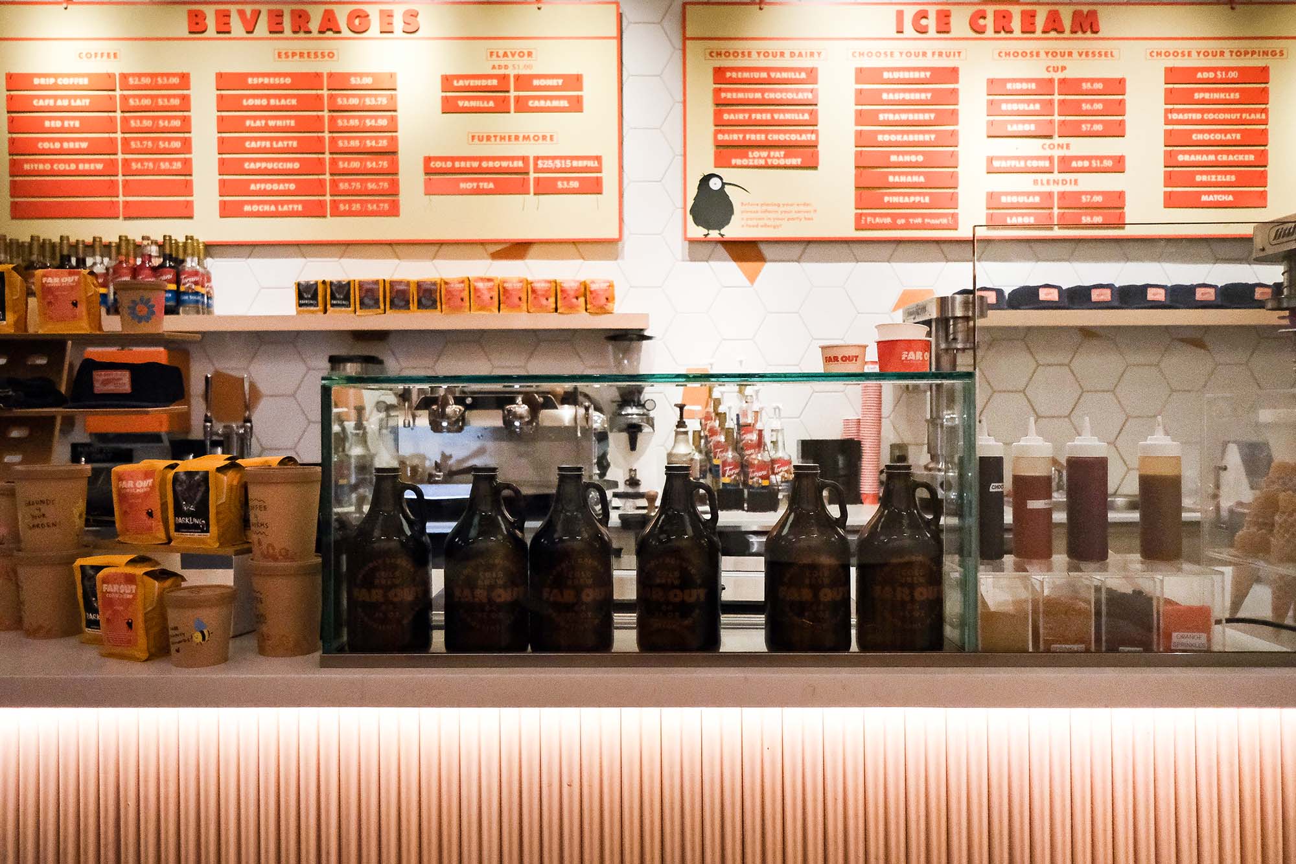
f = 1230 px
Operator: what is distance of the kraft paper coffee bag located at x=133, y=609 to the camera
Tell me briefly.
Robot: Maybe 193 cm.
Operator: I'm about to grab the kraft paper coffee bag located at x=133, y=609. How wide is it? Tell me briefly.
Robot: Close to 10 cm.
